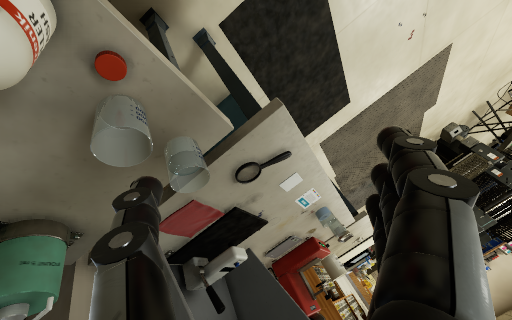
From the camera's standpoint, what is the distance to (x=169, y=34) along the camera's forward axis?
1.028 meters

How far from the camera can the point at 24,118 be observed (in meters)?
0.325

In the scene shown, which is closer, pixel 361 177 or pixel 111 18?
pixel 111 18

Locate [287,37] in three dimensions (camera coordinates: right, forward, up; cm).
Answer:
(19.1, 128.0, 74.3)

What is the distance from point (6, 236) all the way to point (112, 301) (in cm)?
58.3

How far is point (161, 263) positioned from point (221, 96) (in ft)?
4.489

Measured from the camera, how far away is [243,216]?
801 millimetres

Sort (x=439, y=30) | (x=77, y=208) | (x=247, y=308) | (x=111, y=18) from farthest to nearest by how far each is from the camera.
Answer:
(x=439, y=30)
(x=247, y=308)
(x=77, y=208)
(x=111, y=18)

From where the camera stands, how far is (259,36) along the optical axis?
1.208 meters

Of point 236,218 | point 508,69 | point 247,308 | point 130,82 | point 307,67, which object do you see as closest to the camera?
point 130,82

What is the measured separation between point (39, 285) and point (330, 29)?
1696 mm

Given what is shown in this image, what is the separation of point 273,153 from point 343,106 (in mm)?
1585

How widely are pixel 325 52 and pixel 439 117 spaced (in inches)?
104.39

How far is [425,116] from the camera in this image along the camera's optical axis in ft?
9.223

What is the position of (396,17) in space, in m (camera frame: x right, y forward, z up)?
(1.011, 1.518, 1.025)

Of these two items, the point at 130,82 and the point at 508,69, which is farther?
the point at 508,69

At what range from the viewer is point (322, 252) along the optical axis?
144.4 cm

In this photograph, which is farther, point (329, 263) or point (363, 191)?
point (363, 191)

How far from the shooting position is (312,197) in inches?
38.83

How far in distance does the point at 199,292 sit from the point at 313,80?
59.53 inches

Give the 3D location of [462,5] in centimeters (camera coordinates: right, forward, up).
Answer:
(167.1, 170.7, 125.0)

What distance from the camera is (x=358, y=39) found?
151.2 cm

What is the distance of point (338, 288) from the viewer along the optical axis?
95.39 inches
